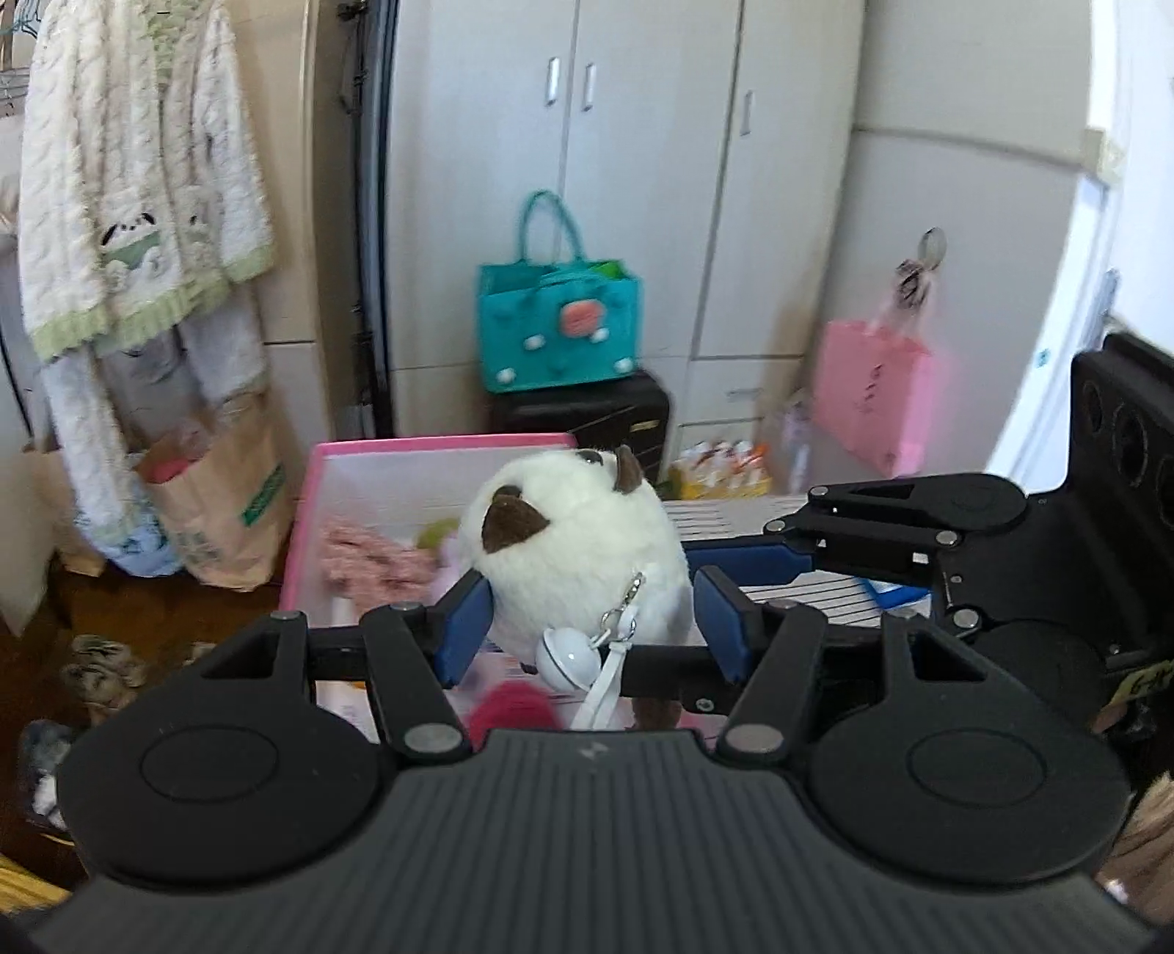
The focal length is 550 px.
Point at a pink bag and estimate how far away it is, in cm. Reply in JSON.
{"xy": [874, 372], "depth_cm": 104.4}
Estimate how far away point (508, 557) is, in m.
0.146
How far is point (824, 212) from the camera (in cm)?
115.9
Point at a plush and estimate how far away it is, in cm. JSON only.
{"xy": [564, 528], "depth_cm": 14.8}
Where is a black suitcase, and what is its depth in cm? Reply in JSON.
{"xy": [605, 415], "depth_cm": 102.8}
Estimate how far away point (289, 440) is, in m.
1.213
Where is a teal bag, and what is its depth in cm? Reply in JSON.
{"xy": [556, 323], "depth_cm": 94.4}
